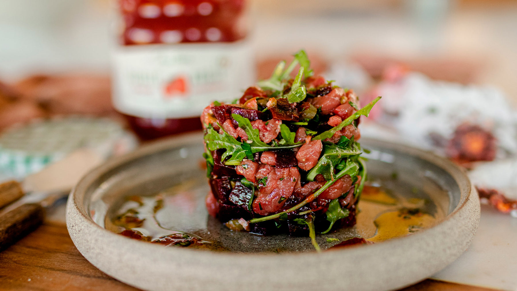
Tell me how far into the scene the spot at pixel (270, 218) sits, measured from the camera. Answer: Roughly 22.4 centimeters from the viewpoint.
Camera distance of the beef tartare stack? Answer: Estimated at 22.1 centimeters.
I want to know how far the green herb garnish at (346, 171) is from the camera. Answer: Roughly 22.7 centimeters from the viewpoint.
Looking at this photo, what's the depth of the diced beetroot at (235, 110)? Answer: Somewhere near 22.1 centimeters.
